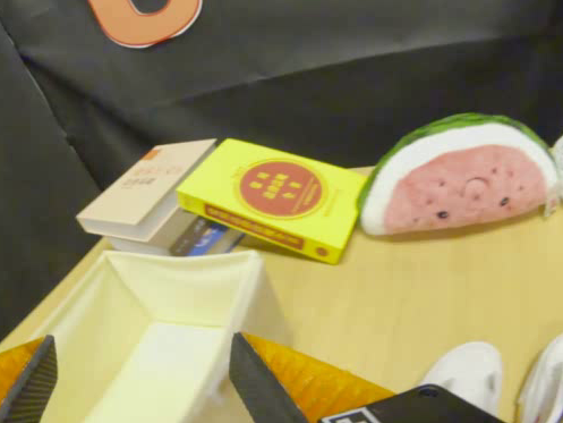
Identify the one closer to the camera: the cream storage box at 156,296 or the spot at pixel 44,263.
the cream storage box at 156,296
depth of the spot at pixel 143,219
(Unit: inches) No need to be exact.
~21 inches
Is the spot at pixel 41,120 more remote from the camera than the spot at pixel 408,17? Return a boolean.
true
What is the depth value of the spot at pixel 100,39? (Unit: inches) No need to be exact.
~29 inches
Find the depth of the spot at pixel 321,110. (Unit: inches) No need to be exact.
~30 inches
